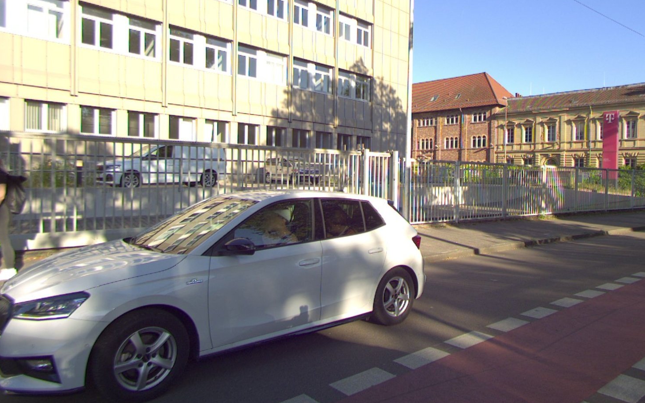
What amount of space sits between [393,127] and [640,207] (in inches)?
932

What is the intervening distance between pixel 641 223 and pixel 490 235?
7782 millimetres

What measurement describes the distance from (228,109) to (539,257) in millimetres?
24429

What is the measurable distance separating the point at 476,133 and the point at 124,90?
49.6 meters

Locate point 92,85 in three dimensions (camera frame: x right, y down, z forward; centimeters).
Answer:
(-1226, -600, 2404)

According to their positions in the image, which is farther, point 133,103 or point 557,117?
point 557,117

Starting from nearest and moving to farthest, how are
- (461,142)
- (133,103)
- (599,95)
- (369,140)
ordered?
1. (133,103)
2. (369,140)
3. (599,95)
4. (461,142)

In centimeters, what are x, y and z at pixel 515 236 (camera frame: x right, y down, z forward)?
(496, 88, 1098)

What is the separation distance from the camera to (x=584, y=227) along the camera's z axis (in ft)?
43.4

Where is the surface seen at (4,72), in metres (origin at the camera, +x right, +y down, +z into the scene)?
(-15.05, -5.90, 21.62)

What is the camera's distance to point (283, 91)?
107 feet

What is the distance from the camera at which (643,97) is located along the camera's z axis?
4576cm

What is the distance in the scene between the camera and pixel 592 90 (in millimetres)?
53332

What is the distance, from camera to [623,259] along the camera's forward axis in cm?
839

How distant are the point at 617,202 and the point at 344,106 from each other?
2224 cm

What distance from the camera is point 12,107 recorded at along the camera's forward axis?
22.0 metres

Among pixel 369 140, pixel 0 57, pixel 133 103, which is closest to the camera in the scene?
pixel 0 57

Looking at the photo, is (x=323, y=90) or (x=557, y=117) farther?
(x=557, y=117)

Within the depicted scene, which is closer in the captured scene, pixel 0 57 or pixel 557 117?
pixel 0 57

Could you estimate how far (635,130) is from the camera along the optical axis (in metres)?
47.1

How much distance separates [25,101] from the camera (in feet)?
74.0

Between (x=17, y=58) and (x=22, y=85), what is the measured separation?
1255 mm

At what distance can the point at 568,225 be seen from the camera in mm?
13516
